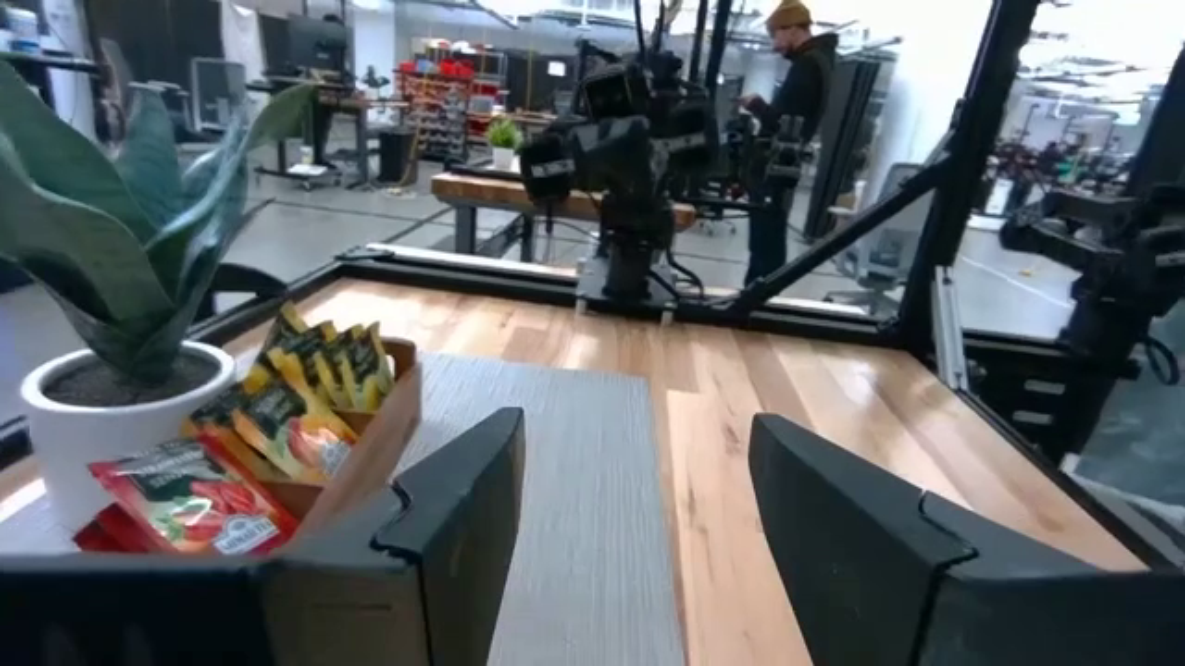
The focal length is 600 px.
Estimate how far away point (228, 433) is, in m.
0.308
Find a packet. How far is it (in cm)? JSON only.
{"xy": [182, 487], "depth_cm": 27.1}
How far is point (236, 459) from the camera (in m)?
0.300
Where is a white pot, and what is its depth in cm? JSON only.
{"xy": [80, 435], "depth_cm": 29.7}
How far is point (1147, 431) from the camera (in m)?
2.317
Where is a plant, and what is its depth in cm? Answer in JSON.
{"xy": [121, 228], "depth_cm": 25.4}
